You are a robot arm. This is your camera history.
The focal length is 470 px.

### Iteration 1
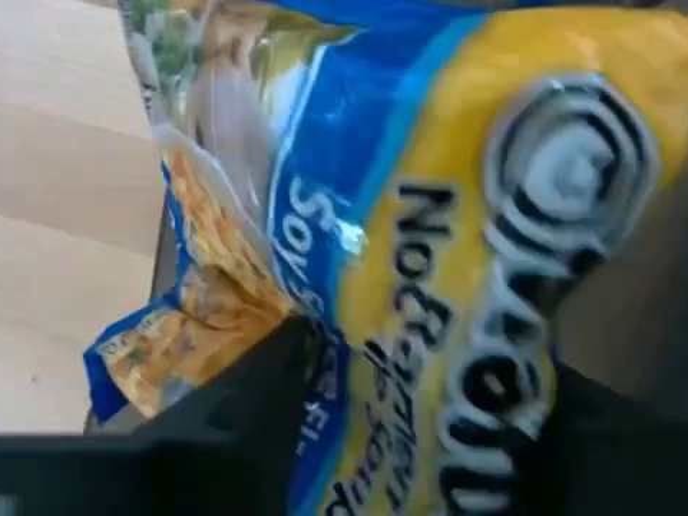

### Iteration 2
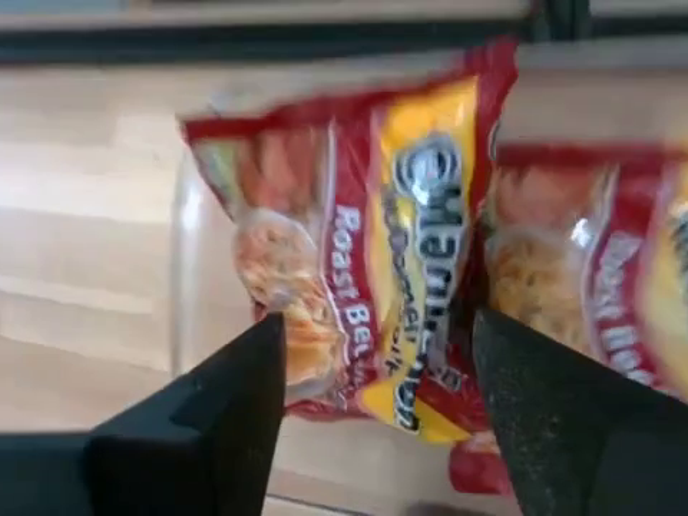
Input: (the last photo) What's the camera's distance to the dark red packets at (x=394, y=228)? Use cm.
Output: 15 cm
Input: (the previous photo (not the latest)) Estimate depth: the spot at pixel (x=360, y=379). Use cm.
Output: 8 cm
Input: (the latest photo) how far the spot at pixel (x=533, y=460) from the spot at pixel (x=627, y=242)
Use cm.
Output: 10 cm
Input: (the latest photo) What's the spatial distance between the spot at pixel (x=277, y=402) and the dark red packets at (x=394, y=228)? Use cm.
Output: 8 cm
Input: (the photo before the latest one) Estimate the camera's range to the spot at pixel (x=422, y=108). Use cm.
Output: 6 cm
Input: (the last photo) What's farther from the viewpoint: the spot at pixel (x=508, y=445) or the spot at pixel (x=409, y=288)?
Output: the spot at pixel (x=409, y=288)
